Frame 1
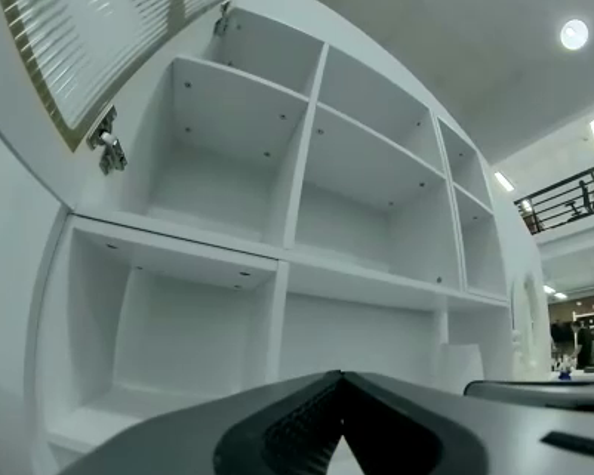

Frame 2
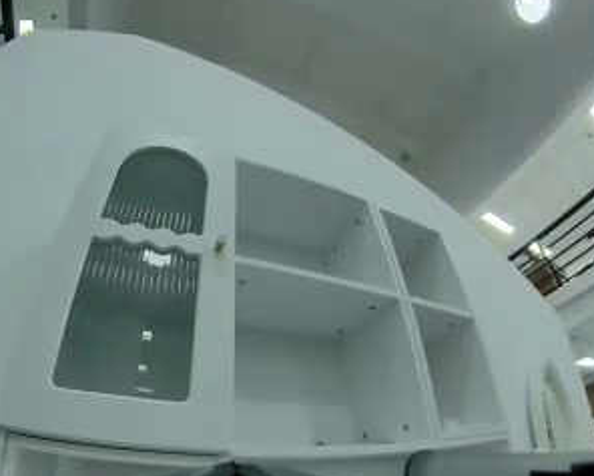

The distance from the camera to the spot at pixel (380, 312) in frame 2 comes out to seventy centimetres.
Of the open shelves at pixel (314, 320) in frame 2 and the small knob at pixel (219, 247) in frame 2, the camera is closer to the small knob.
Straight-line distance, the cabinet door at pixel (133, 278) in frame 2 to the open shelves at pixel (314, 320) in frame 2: forty-four centimetres.
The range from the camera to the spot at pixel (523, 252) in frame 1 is one hundred twenty-one centimetres.
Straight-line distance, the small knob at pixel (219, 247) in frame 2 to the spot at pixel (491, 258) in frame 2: one hundred eighty-seven centimetres.
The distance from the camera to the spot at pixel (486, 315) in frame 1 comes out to fifty-two centimetres.
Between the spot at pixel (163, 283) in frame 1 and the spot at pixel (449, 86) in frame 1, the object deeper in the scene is the spot at pixel (449, 86) in frame 1.
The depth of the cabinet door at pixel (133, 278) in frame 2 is forty-one centimetres.
